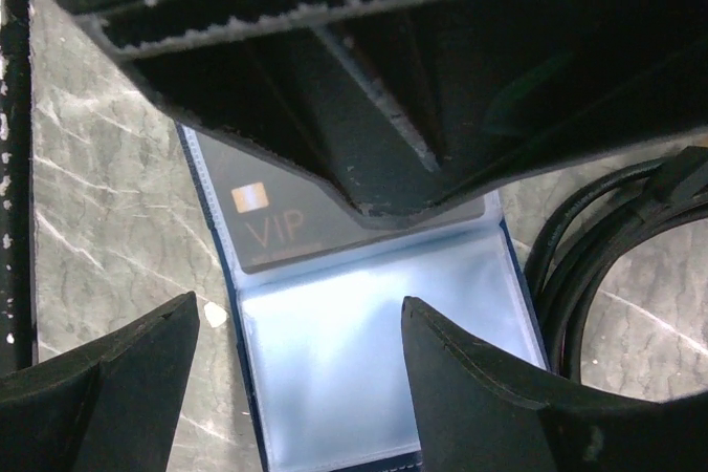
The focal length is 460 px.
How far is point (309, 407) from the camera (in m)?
0.172
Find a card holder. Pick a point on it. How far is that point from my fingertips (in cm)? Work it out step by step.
Where the fingertips would meet: at (296, 306), depth ≈ 14.9 cm
Card holder: at (323, 272), depth ≈ 16.6 cm
Forward = object depth - fingertip depth = 16.6 - 14.9 = 1.7 cm
Right of the fingertips ≈ 0.9 cm
Down from the fingertips ≈ -1.0 cm
Straight-line distance = √(forward² + right² + down²) = √(1.7² + 0.9² + (-1.0)²) = 2.2 cm
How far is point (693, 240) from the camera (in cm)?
16.4
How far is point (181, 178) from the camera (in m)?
0.167
